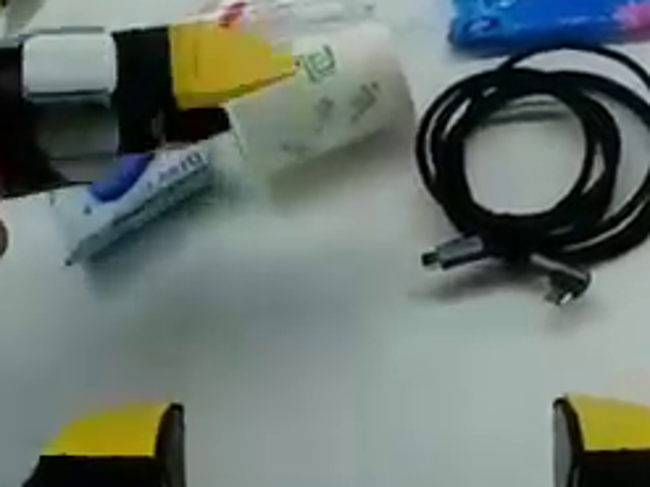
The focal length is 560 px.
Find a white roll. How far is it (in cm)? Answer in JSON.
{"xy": [346, 90], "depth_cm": 25.1}
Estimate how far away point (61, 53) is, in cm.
15.7
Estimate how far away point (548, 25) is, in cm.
28.0
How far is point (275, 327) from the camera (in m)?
0.23
